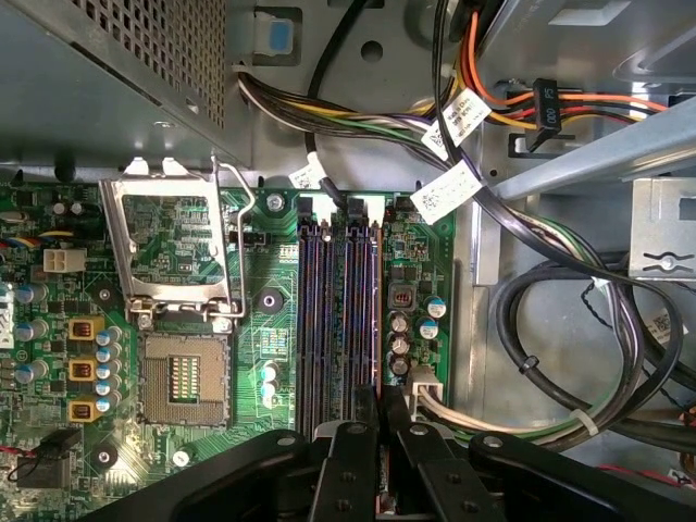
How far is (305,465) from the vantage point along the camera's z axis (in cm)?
10.2

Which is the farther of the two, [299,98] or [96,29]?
[299,98]

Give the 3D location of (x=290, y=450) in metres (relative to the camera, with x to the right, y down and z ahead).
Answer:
(-0.013, 0.043, 0.099)

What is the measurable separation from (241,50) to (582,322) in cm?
19.6

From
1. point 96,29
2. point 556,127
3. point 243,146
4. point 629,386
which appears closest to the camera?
point 96,29

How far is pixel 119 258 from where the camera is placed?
0.18 metres

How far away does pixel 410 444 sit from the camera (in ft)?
0.36

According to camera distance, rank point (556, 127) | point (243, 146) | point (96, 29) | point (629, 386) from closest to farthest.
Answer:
point (96, 29) → point (629, 386) → point (556, 127) → point (243, 146)

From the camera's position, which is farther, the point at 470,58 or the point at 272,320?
the point at 272,320

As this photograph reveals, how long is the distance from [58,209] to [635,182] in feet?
0.73

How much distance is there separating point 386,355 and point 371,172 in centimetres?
8.2

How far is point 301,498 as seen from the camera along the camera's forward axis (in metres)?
0.10

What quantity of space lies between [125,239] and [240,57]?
9.0 cm

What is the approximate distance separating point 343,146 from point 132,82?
0.11 meters

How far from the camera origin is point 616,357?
0.20m

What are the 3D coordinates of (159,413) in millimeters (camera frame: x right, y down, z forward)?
(-86, 67, 194)

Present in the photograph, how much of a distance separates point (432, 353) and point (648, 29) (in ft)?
0.46

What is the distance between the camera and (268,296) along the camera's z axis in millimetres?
190

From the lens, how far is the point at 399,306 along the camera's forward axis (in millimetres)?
183

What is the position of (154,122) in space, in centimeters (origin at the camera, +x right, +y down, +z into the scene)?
(-5.5, -4.0, 12.0)

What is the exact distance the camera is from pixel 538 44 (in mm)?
146

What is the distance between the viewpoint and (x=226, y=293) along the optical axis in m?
0.18

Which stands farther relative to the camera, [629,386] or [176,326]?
[176,326]
